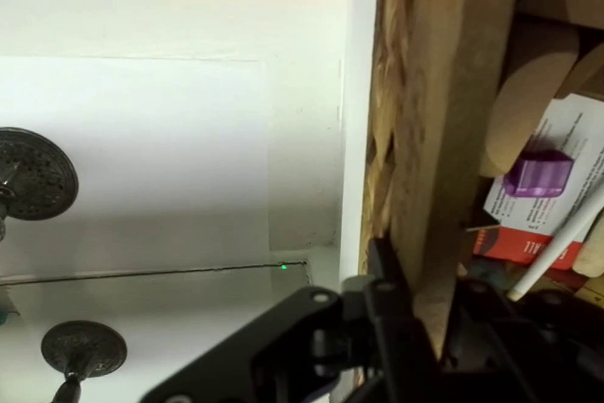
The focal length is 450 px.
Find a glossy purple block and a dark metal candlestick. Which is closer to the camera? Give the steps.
Glossy purple block: at (538, 175), depth ≈ 20.6 cm
Dark metal candlestick: at (18, 178), depth ≈ 39.6 cm
Depths: 20.6 < 39.6
Closer to the camera: glossy purple block
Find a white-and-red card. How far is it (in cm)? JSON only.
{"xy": [591, 137], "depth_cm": 21.0}
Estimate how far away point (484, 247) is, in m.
0.232
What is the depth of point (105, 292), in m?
0.499
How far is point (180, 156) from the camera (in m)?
0.432
